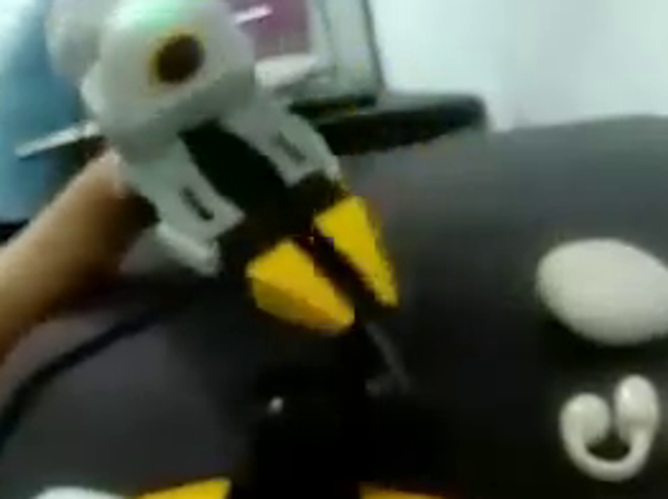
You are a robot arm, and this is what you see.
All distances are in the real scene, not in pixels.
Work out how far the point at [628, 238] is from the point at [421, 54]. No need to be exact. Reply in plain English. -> Around 149 cm.
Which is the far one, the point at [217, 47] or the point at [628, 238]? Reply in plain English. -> My answer is the point at [628, 238].
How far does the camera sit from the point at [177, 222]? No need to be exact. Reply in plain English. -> Somewhere near 22 cm.
